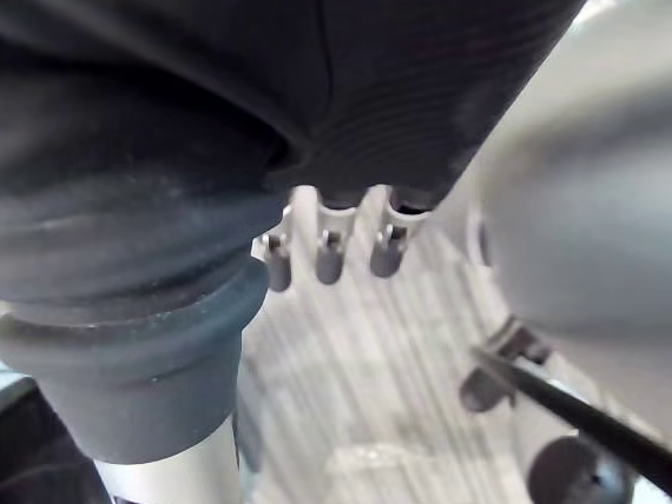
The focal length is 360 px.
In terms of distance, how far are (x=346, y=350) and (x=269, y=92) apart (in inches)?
28.22

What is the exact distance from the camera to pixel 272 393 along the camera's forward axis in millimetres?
798

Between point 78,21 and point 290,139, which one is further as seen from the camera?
point 290,139

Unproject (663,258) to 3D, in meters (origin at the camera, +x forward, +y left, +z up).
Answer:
(0.131, -0.118, -0.003)

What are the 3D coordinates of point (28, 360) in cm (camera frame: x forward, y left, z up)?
(5.7, 5.2, -1.8)

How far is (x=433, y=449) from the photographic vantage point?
763mm

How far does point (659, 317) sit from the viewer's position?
13.4 centimetres

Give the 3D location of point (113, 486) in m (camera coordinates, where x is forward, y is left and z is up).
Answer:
(0.087, 0.058, -0.061)

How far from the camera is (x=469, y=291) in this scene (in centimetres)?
64.6

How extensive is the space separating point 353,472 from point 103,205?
94.0cm

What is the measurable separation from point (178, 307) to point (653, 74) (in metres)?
0.186

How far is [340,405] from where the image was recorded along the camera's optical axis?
776 mm

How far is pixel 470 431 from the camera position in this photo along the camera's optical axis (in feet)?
2.401

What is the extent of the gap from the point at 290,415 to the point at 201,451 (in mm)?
798

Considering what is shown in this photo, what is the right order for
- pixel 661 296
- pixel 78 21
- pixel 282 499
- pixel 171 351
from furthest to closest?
pixel 282 499 → pixel 661 296 → pixel 171 351 → pixel 78 21

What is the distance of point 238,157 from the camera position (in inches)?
2.41

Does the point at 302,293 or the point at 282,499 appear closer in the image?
the point at 302,293

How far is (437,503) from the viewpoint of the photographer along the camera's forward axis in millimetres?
802

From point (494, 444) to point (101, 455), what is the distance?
2.752 ft

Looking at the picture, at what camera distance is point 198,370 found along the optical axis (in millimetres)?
74

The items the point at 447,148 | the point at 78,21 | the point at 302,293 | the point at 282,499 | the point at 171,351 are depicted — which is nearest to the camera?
the point at 78,21

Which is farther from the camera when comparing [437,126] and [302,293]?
[302,293]

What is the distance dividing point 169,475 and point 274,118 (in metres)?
0.085
